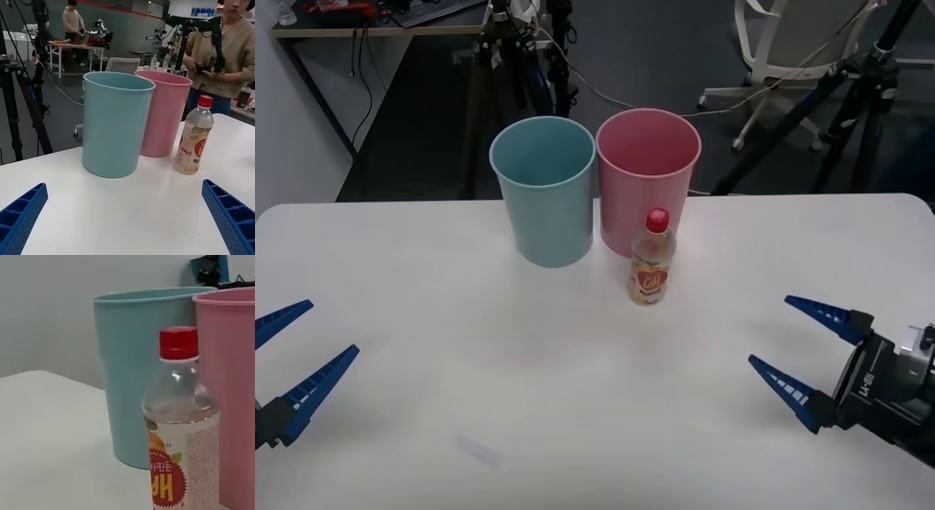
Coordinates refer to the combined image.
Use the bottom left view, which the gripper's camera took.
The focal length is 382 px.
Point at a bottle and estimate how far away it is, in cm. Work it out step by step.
Location: (179, 447)
Opposite edges: (148, 447), (218, 441)
Span in pixels = sqrt((218 - 148)**2 + (447 - 441)**2) = 70 px
True span ~ 5.9 cm
Distance = focal length * true span / span in pixels = 382 * 5.9 / 70 = 32.2 cm
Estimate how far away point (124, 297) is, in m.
0.554
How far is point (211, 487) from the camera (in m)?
0.330
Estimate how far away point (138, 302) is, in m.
0.420
